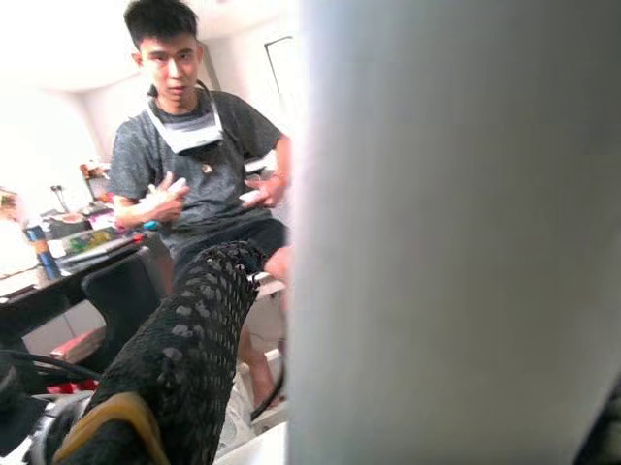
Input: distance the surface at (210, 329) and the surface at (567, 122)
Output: 0.059 meters
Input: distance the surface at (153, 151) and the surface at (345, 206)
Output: 1.067 meters
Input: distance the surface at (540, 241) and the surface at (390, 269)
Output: 0.014 meters
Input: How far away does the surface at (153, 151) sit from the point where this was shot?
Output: 1.005 meters
